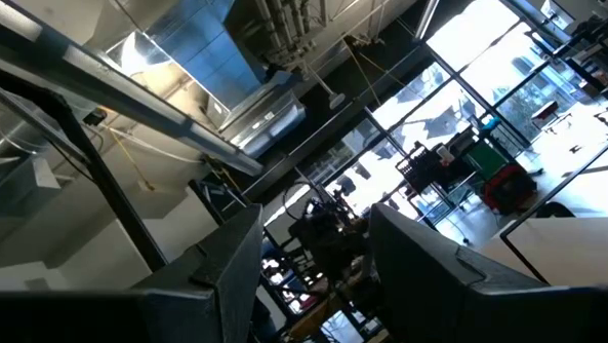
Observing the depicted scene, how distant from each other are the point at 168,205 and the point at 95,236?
863 millimetres

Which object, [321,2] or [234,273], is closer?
[234,273]

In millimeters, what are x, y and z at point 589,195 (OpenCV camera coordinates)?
(1986, 168, 2358)

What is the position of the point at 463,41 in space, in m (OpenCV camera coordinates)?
(1.870, -1.518, 3.900)

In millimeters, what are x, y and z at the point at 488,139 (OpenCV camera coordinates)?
(1999, -351, 3641)

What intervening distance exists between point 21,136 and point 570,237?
2683 millimetres

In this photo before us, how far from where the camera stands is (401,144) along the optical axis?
4038 millimetres

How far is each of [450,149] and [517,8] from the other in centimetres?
168.8

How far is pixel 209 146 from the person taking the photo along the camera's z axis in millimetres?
2931

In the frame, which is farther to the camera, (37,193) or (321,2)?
(321,2)

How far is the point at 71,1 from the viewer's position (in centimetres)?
181.1

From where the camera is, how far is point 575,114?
334.7cm

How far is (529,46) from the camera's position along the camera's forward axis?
3706 millimetres

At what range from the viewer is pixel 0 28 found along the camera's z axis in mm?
1237

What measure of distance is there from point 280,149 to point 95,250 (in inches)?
92.67

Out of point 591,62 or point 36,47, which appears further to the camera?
point 591,62

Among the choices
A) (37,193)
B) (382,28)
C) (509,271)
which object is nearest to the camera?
(509,271)

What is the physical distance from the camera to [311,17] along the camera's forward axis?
3.05m

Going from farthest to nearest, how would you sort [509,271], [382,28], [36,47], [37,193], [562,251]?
[382,28], [37,193], [36,47], [562,251], [509,271]

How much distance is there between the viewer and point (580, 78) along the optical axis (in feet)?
10.81

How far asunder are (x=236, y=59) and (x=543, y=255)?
2692mm

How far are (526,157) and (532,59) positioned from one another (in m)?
1.12

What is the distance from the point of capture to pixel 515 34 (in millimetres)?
3748
